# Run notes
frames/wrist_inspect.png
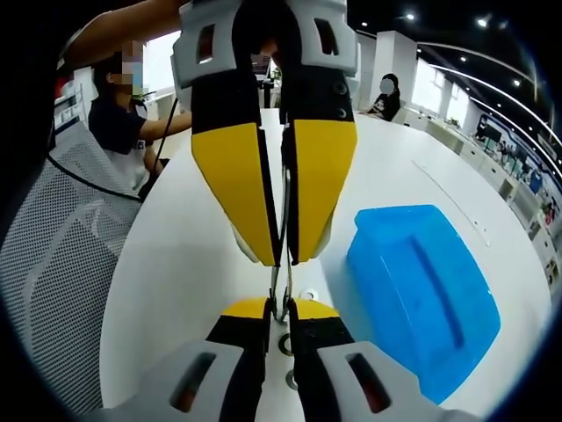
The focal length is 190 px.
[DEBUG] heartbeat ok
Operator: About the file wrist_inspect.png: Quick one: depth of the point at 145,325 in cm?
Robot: 10.6 centimetres
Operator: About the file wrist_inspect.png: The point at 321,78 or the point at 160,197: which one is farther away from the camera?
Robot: The point at 160,197
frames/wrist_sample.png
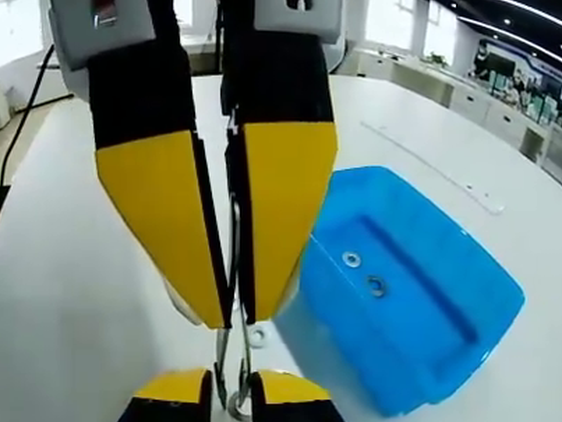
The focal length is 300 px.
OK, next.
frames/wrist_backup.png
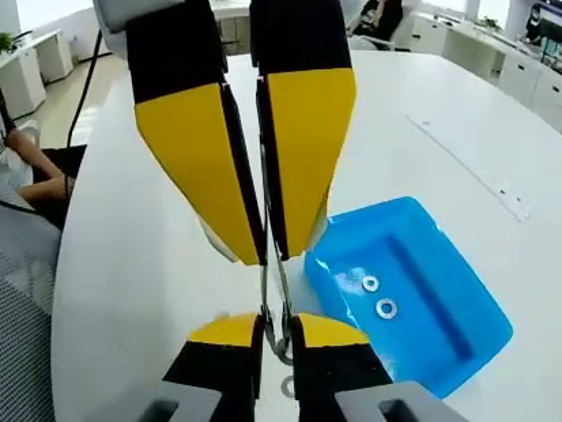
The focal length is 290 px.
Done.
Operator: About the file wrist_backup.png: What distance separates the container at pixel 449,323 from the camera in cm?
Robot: 21.5 centimetres
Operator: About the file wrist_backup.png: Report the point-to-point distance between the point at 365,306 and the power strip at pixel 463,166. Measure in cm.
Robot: 30.4 centimetres
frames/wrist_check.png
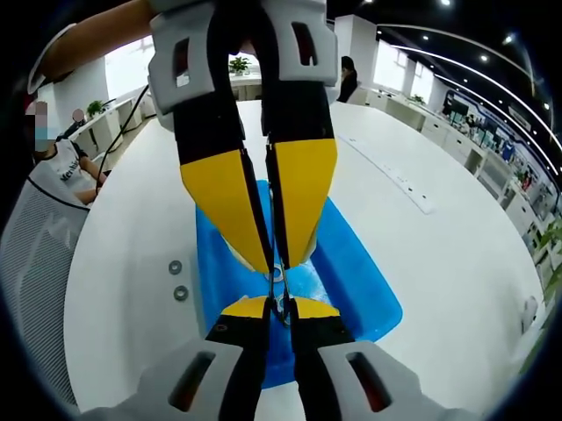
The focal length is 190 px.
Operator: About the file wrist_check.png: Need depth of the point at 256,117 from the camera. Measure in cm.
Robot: 49.4 centimetres
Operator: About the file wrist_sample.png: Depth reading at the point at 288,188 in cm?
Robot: 6.2 centimetres
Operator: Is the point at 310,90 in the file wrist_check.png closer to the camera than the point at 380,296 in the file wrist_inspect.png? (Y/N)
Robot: Y
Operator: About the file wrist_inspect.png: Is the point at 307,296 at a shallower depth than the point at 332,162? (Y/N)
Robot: N
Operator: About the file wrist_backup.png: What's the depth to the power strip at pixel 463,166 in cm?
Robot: 38.6 centimetres
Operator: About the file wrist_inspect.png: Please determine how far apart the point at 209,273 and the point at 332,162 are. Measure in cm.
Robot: 14.8 centimetres
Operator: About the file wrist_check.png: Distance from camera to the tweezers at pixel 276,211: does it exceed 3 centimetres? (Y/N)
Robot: Y
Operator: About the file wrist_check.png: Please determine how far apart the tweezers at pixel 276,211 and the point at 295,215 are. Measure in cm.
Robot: 0.7 centimetres
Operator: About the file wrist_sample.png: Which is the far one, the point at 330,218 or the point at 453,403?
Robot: The point at 330,218
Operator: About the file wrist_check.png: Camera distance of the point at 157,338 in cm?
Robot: 11.0 centimetres
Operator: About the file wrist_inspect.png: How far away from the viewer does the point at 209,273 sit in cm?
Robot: 15.5 centimetres
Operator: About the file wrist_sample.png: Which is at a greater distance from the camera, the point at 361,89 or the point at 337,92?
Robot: The point at 361,89
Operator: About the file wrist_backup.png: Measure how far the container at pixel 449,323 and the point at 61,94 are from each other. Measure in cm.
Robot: 374.4 centimetres
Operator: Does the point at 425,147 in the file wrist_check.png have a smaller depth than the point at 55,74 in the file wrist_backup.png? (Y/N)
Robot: Y
